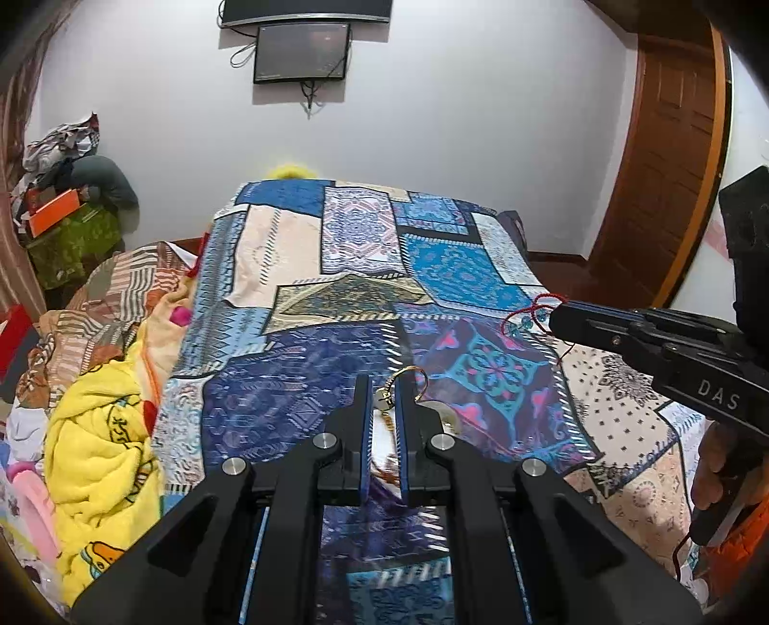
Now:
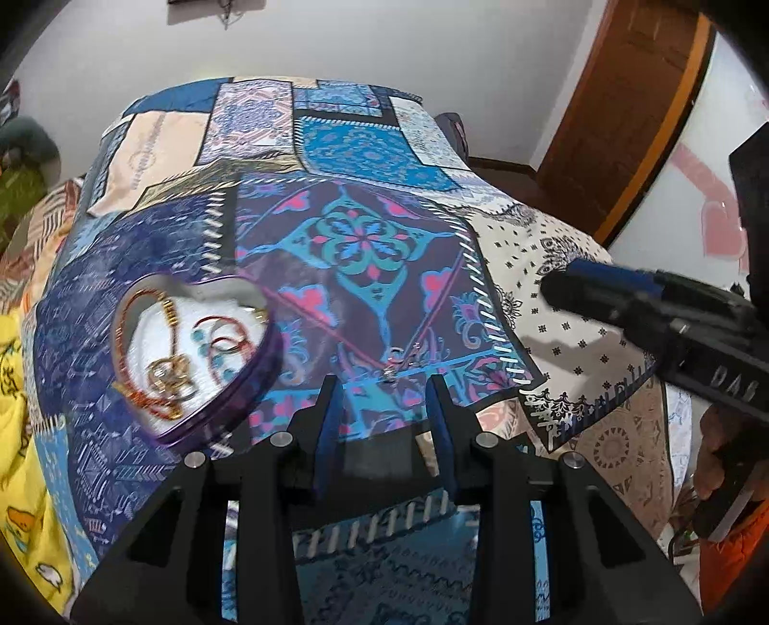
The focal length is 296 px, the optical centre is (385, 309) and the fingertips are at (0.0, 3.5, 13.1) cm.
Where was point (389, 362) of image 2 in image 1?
[515, 450]
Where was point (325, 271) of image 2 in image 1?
[478, 394]
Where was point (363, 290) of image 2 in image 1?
[500, 406]
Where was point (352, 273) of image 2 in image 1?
[494, 395]
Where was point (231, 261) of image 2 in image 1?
[414, 384]
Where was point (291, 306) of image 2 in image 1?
[460, 417]
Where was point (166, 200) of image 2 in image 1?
[338, 321]
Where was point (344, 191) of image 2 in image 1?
[475, 329]
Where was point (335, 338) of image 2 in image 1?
[487, 436]
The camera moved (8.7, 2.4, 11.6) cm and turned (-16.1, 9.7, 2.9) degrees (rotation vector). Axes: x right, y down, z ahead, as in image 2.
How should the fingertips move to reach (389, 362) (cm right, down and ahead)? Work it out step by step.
Match in image 1: (515, 450)
Lens distortion: too large to triangulate
Estimated depth ≈ 18.5 cm
Right of the camera = (x − centre x) × depth / focal length = (389 − 385) × 18.5 / 296 = 0.2 cm
Down from the camera = (y − centre y) × depth / focal length = (362 − 309) × 18.5 / 296 = 3.3 cm
From the fingertips = (right, down, depth) − fingertips = (0.2, 3.3, 18.5) − (0.0, 3.5, 13.1) = (0.2, -0.2, 5.4) cm
Between the fingers? no
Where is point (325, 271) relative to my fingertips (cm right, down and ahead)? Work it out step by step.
Match in image 1: (478, 394)
Lens distortion: too large to triangulate
Estimated depth ≈ 19.4 cm
Right of the camera = (x − centre x) × depth / focal length = (325 − 385) × 19.4 / 296 = -3.9 cm
Down from the camera = (y − centre y) × depth / focal length = (271 − 309) × 19.4 / 296 = -2.5 cm
From the fingertips = (right, down, depth) − fingertips = (-3.9, -2.5, 19.4) − (0.0, 3.5, 13.1) = (-3.9, -6.0, 6.3) cm
Between the fingers? no
